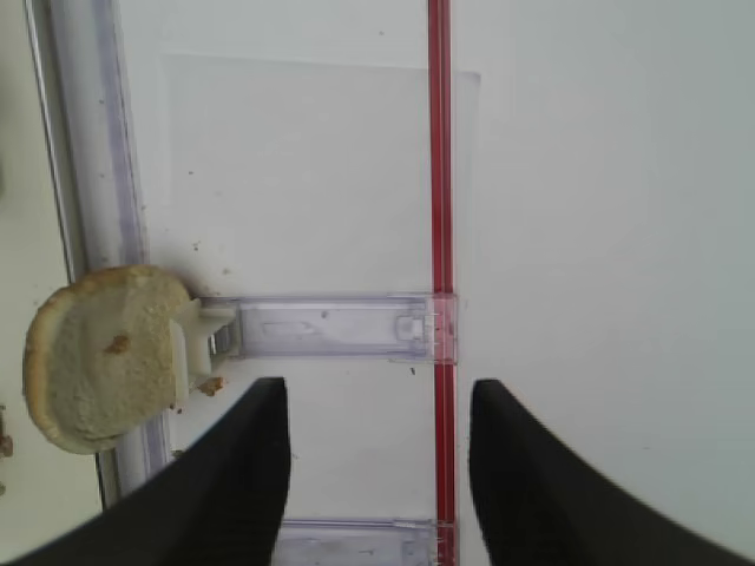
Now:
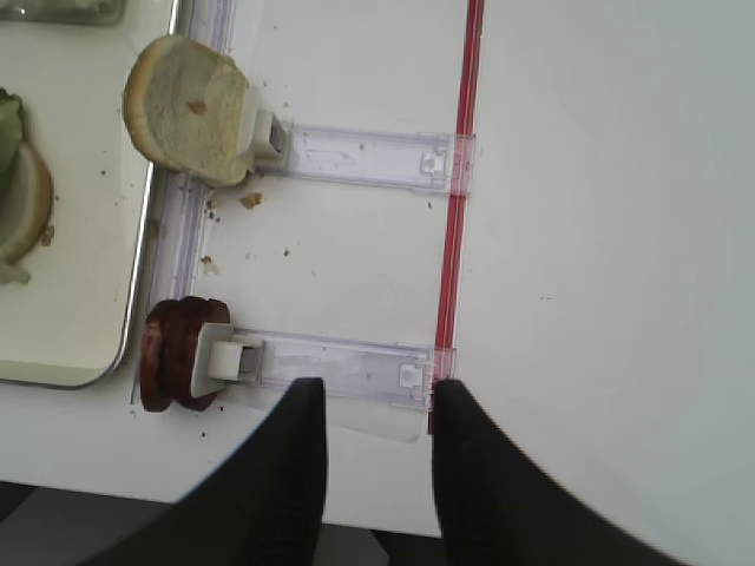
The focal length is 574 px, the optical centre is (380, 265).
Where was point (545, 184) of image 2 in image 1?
[546, 338]
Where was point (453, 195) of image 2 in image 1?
[438, 363]
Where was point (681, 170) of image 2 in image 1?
[713, 307]
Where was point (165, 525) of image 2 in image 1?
on the gripper
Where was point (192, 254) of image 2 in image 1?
[161, 446]
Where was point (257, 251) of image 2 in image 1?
hidden
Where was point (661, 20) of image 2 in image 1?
[693, 110]
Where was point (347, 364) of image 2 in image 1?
[346, 543]
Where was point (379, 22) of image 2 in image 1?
[322, 156]
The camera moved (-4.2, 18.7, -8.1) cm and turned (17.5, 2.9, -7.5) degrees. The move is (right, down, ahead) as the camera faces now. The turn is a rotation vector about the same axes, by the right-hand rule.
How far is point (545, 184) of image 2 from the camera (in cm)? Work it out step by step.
In image 1: (546, 338)
Lens distortion: small
With the camera's turn undone = (546, 338) rotated by (-17.5, -2.9, 7.5) degrees = (505, 549)
Shift in y = 549 − 184 = 365 px
Pixels from centre = 549 − 265 = 284 px
Depth = (focal length × move down − pixels from centre × move ahead) / shift = (574 × 18.7 − 284 × (-8.1)) / 365 = (10733.8 − (-2300.4)) / 365 = 13034.2 / 365 = 35.7 cm
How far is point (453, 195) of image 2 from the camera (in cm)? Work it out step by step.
In image 1: (438, 363)
Lens distortion: small
With the camera's turn undone = (438, 363) rotated by (-17.5, -2.9, 7.5) degrees = (386, 564)
Shift in y = 564 − 195 = 369 px
Pixels from centre = 564 − 265 = 299 px
Depth = (focal length × move down − pixels from centre × move ahead) / shift = (574 × 18.7 − 299 × (-8.1)) / 369 = (10733.8 − (-2421.9)) / 369 = 13155.7 / 369 = 35.7 cm
